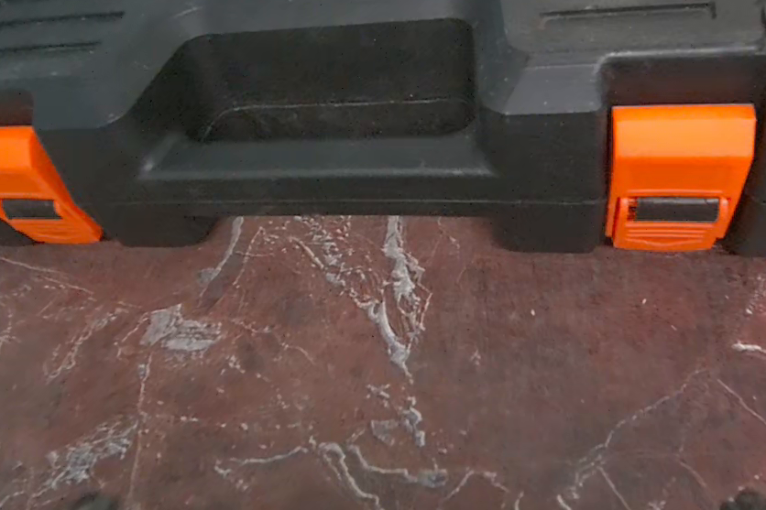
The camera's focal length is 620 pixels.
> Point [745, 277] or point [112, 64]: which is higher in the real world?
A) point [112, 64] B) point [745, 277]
A) point [112, 64]
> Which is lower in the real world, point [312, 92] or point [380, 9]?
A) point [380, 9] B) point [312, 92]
B) point [312, 92]
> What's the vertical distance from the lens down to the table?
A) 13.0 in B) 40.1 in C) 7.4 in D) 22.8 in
C) 7.4 in
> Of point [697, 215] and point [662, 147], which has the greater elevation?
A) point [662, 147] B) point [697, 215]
A) point [662, 147]
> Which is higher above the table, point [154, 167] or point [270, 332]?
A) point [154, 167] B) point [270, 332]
A) point [154, 167]
